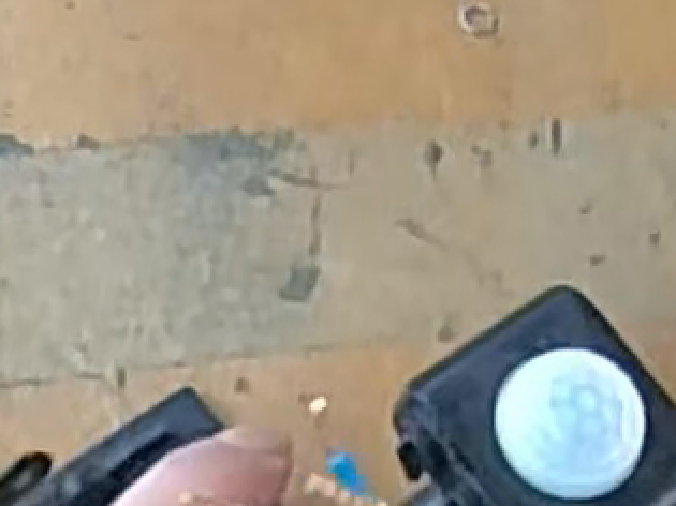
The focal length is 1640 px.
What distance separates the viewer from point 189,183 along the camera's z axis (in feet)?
1.112

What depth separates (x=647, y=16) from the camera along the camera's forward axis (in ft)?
1.204

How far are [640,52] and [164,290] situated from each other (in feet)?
0.390

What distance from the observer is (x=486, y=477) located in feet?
0.846

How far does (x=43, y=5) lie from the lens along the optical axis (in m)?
0.359

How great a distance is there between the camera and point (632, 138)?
1.158 feet

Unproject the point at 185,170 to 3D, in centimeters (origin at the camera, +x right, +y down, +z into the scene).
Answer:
(-3.2, -1.7, 34.1)

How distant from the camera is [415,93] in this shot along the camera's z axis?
355 millimetres

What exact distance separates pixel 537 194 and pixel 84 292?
97 mm

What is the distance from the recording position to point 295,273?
331mm

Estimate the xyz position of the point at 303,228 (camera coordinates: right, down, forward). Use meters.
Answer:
(-0.007, -0.005, 0.336)

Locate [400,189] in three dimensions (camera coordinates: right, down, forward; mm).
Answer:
(13, -13, 344)

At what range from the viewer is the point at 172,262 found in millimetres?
331

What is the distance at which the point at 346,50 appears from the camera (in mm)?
359
